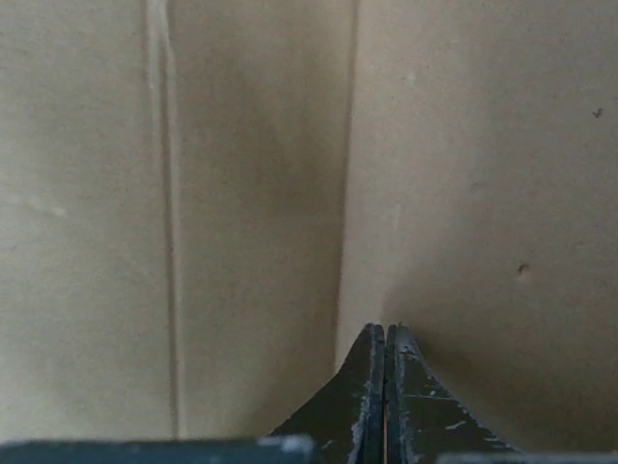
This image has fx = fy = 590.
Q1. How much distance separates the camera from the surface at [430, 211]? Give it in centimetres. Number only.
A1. 15.5

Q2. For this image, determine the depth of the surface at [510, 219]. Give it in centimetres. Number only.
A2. 14.5

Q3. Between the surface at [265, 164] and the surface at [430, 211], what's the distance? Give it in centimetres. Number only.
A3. 4.5

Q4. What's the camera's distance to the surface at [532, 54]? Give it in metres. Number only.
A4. 0.135

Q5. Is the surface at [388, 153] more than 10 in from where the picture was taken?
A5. Nope.

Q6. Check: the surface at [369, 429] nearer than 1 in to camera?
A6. Nope.

